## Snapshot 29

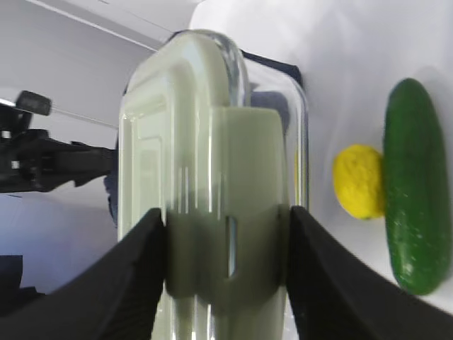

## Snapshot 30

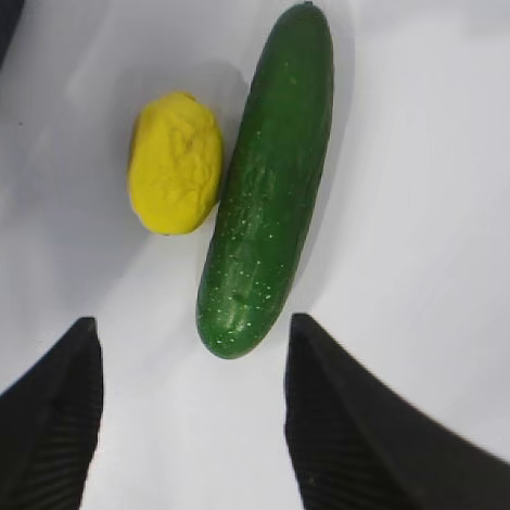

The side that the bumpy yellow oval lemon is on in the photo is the left.
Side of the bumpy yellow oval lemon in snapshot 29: right.
